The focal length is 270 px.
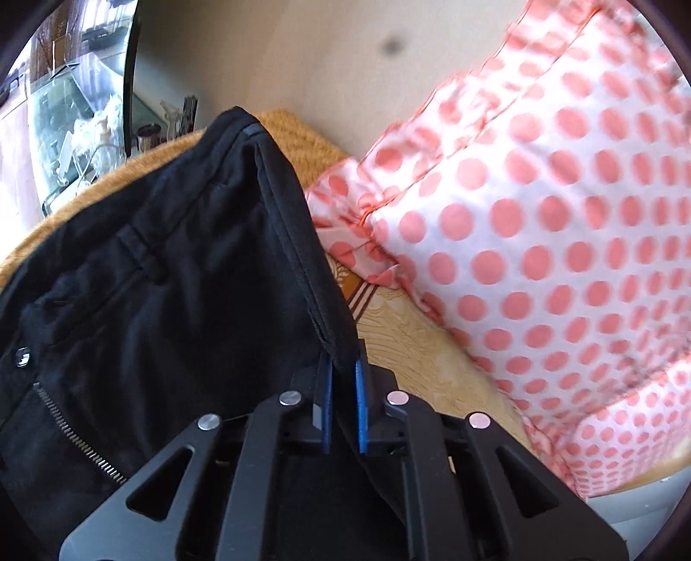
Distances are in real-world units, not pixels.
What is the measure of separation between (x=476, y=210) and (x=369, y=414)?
14.8 centimetres

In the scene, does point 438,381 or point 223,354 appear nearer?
point 223,354

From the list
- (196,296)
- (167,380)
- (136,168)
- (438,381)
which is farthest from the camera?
(438,381)

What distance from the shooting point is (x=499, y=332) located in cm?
18.5

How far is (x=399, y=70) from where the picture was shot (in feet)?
0.666

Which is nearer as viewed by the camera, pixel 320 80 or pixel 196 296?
pixel 196 296

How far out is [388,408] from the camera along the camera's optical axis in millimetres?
71

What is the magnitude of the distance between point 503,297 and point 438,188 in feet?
0.307

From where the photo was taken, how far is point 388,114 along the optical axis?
24.1 centimetres

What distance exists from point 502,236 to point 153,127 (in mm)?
629

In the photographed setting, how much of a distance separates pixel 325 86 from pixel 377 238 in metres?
0.203

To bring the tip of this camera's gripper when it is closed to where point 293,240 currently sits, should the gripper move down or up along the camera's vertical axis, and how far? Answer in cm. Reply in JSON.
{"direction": "up", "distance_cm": 5.3}

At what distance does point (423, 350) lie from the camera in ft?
0.758

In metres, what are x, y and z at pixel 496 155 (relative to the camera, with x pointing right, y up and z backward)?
(0.103, 0.087, -0.144)

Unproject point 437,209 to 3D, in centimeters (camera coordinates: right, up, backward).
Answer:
(6.5, 5.2, -17.3)

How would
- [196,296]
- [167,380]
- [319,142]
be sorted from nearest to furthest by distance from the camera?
1. [167,380]
2. [196,296]
3. [319,142]

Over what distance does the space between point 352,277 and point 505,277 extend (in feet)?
0.420

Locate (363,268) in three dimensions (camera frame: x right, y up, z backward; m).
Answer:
(0.016, 0.013, -0.232)

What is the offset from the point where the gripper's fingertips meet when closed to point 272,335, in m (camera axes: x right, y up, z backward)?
(-0.042, 0.004, -0.018)

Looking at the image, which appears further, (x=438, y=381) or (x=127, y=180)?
(x=438, y=381)

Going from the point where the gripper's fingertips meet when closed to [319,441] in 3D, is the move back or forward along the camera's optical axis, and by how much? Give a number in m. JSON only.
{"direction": "back", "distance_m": 0.071}

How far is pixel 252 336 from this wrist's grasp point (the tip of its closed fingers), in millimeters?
54

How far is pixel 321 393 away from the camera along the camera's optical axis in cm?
7.8

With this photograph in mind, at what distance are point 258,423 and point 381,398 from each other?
38mm

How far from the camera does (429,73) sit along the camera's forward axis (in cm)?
19.0

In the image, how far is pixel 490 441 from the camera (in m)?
0.054

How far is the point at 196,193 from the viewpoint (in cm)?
15.5
